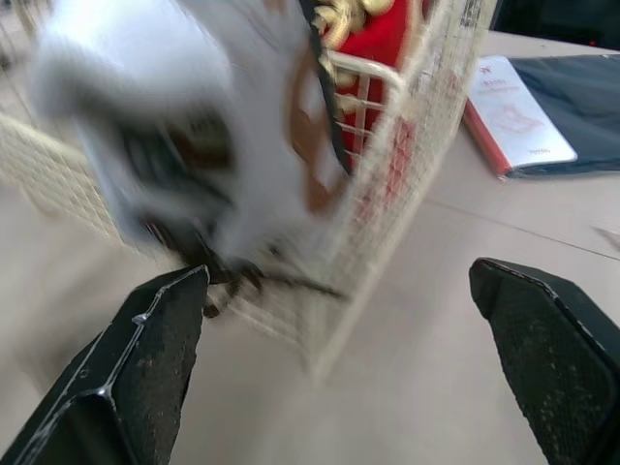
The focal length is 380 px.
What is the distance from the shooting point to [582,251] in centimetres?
25.4

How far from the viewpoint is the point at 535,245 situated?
10.20 inches

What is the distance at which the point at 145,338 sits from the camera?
66mm

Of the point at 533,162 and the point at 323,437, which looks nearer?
the point at 323,437

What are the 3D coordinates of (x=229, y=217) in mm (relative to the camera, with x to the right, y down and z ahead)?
(-20, -5, 96)

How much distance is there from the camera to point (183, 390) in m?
0.083

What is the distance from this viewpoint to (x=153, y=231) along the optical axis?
4.10 inches

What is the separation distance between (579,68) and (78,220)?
0.482 metres

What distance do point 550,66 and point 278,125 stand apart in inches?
16.25

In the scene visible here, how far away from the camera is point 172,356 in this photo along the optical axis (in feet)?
0.251

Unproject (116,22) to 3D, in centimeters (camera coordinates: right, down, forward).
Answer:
(-3.4, -3.7, 6.6)

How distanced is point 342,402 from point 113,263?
17.2cm

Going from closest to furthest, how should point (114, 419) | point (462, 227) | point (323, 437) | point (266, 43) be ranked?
1. point (114, 419)
2. point (266, 43)
3. point (323, 437)
4. point (462, 227)

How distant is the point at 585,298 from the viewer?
0.229 ft

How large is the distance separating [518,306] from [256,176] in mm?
65

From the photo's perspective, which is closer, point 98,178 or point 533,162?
point 98,178

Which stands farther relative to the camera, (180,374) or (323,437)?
(323,437)

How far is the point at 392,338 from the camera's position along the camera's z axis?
21.5 cm

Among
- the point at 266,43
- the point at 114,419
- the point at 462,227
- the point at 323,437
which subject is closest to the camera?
the point at 114,419

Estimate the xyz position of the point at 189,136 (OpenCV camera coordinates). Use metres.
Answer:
(-0.025, -0.021, 0.079)

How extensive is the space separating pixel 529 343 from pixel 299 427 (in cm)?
13.8

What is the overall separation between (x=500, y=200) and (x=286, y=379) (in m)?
0.212

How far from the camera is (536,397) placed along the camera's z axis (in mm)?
75
